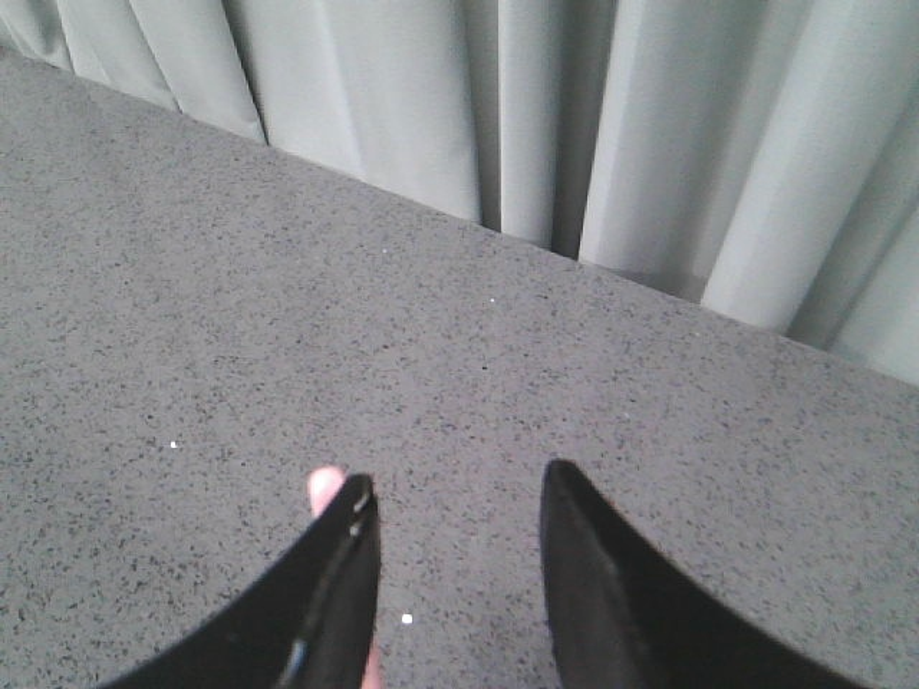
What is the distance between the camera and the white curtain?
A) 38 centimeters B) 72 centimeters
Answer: A
